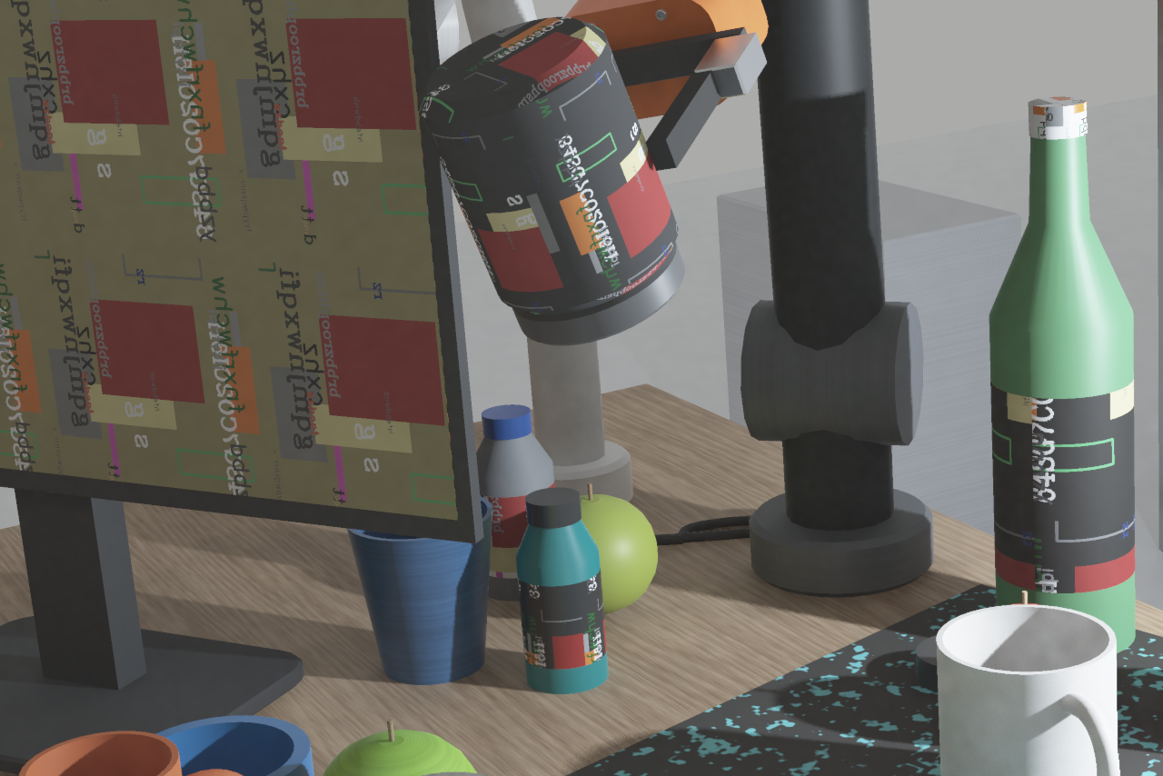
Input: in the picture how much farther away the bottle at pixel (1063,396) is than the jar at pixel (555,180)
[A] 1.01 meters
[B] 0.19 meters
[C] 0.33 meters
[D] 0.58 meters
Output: [C]
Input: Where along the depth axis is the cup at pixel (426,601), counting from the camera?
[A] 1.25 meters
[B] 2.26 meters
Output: [A]
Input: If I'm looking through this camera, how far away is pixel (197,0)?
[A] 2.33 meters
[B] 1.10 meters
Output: [B]
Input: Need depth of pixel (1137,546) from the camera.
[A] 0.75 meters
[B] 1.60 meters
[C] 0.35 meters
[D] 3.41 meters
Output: [D]
